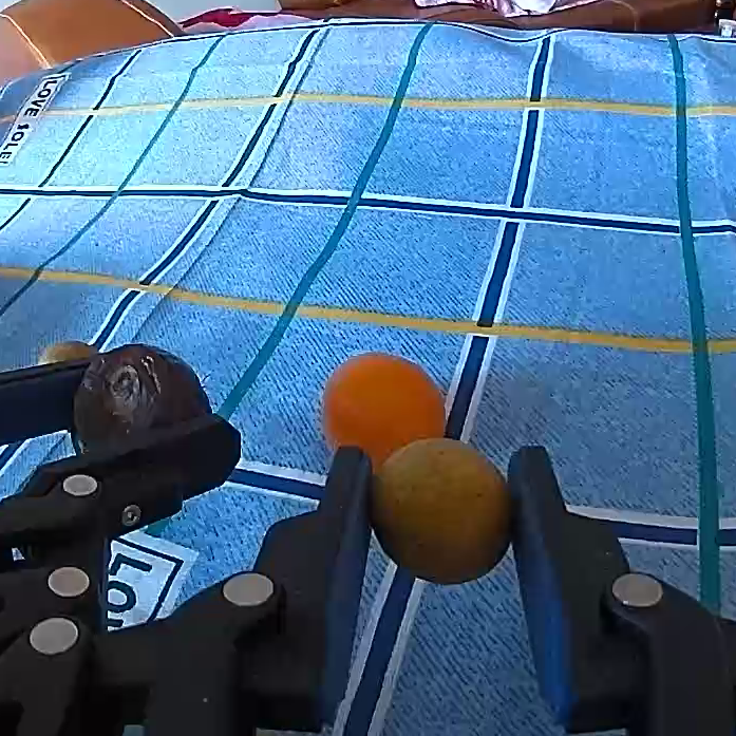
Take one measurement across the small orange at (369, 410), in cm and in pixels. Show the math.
True size ≈ 3.5 cm
Edges: (324, 433), (432, 379)
Apparent size = √((432 - 324)² + (433 - 379)²) = 121 px
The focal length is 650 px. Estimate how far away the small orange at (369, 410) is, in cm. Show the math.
Distance = focal length × true size / apparent size = 650 × 3.5 / 121 = 18.8 cm
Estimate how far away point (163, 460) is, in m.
0.130
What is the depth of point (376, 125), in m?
0.346
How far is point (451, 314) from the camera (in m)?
0.244
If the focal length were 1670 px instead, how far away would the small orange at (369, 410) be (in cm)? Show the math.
Distance = focal length × true size / apparent size = 1670 × 3.5 / 121 = 48.3 cm
